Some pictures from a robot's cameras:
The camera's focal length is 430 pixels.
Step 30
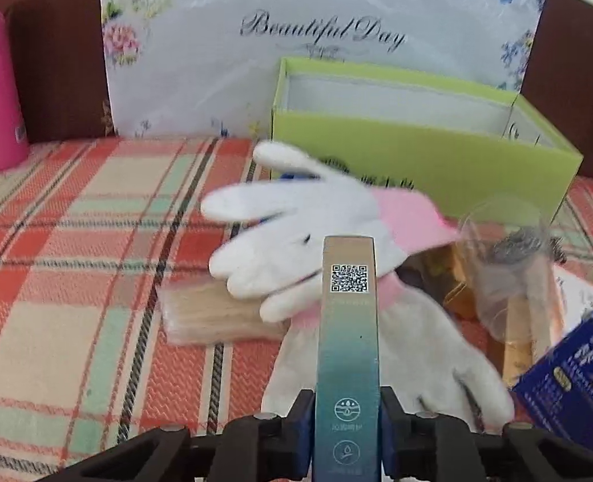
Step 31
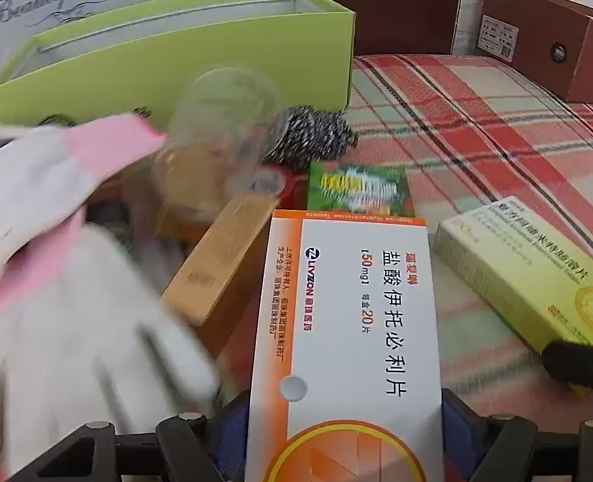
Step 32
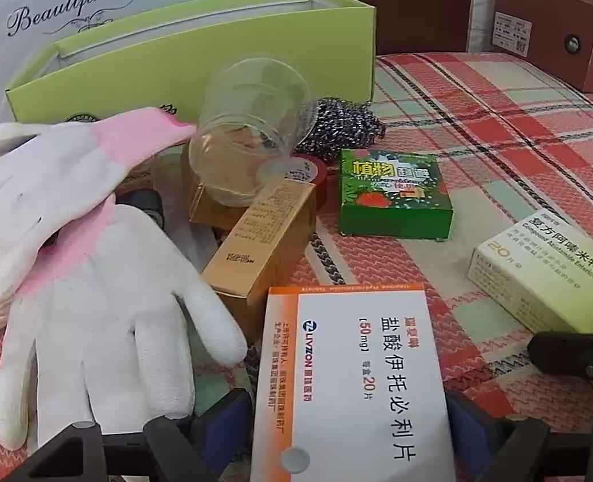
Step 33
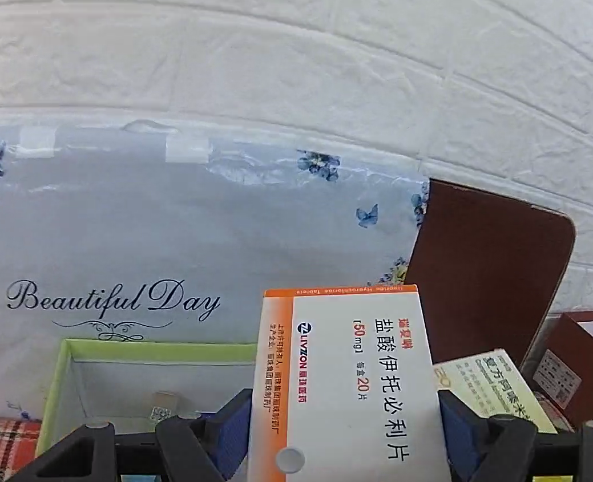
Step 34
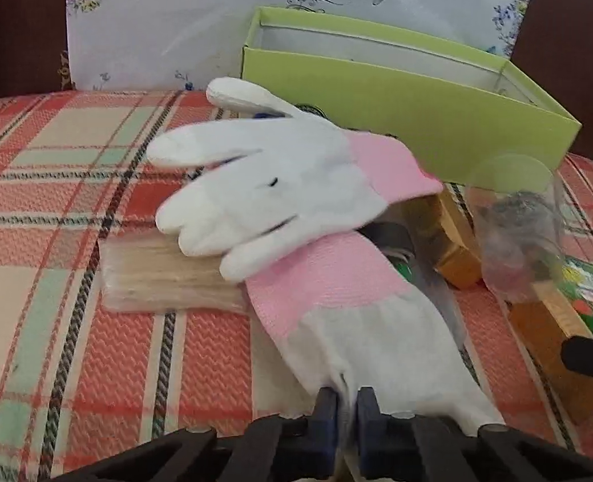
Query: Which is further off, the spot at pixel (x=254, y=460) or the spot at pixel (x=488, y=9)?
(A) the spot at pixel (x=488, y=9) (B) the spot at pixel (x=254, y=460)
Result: A
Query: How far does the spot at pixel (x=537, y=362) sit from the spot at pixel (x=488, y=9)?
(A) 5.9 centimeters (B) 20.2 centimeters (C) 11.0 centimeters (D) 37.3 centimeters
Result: D
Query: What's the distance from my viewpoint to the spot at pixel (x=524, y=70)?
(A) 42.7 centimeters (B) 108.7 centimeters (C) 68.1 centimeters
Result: A
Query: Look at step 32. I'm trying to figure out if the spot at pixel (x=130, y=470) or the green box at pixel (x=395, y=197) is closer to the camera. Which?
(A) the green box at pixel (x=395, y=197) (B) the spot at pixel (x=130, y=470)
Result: B
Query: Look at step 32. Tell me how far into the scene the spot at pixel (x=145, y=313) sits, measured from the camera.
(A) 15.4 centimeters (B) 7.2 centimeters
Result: A
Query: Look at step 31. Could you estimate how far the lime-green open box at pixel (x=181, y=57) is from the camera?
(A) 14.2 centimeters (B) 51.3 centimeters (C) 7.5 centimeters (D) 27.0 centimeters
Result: D
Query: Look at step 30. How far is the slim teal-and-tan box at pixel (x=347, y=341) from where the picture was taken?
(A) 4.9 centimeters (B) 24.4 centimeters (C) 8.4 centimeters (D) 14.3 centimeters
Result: D
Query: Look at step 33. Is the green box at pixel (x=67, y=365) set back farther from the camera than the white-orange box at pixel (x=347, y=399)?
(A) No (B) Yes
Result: B
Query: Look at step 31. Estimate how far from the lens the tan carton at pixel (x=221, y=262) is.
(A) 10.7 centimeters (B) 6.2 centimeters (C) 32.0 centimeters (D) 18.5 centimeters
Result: D
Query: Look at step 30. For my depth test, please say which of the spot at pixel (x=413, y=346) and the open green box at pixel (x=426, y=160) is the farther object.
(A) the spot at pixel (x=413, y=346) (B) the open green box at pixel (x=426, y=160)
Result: B
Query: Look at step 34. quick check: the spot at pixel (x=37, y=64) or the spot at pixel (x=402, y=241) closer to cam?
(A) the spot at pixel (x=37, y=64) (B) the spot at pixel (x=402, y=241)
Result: B
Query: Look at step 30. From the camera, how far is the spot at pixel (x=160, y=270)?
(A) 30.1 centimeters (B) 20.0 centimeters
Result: A
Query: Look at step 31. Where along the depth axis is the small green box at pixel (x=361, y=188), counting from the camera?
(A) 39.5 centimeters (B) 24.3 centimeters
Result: B
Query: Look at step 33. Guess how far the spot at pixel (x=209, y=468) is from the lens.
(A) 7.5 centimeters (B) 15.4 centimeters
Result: A
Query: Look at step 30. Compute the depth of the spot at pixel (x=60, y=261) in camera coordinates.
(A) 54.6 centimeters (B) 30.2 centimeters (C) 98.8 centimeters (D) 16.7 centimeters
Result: B
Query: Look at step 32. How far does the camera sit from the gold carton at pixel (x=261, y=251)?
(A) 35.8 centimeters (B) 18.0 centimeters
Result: B
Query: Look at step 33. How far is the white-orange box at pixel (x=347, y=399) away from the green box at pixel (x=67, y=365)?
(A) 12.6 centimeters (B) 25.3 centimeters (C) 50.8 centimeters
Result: B
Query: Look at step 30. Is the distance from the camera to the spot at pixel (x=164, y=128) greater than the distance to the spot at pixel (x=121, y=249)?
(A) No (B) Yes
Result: B
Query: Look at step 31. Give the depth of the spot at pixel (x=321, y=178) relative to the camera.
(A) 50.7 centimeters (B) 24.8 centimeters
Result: B
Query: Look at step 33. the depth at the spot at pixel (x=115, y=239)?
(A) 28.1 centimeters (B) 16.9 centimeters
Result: A
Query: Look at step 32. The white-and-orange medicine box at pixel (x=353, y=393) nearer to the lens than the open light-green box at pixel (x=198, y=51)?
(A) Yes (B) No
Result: A
